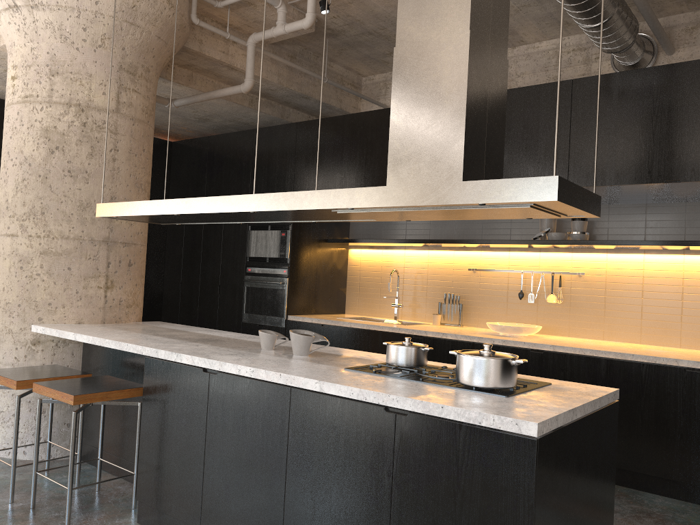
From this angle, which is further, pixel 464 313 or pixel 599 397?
pixel 464 313

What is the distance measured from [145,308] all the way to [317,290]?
234 cm

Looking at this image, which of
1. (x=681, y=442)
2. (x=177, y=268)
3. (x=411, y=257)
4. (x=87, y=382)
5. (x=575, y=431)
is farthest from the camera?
(x=177, y=268)

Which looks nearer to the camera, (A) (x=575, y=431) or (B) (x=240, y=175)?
(A) (x=575, y=431)

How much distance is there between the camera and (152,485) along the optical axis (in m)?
3.18

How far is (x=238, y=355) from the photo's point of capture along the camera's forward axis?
3.16 meters

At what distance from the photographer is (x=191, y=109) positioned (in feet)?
22.1

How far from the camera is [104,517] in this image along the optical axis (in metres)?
3.32

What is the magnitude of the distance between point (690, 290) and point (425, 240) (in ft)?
7.82

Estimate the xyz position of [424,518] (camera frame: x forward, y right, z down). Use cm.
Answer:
(218, 27, 92)

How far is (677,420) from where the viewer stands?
414 centimetres

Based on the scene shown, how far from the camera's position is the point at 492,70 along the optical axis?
2.68m

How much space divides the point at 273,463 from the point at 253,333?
4.13 m

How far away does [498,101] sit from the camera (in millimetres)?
2739

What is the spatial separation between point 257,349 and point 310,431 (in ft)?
3.24

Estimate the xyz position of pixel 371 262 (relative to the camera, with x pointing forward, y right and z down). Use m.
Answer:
(7.04, 0.25, 0.00)

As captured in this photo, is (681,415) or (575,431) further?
(681,415)

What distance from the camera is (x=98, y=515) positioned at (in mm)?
3349

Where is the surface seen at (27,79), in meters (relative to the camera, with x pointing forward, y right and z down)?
(4.31, -2.29, -1.30)

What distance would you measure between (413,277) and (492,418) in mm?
4650

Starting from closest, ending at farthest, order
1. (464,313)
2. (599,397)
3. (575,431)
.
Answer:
(575,431) → (599,397) → (464,313)

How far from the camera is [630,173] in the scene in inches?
173

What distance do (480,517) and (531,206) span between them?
3.76ft
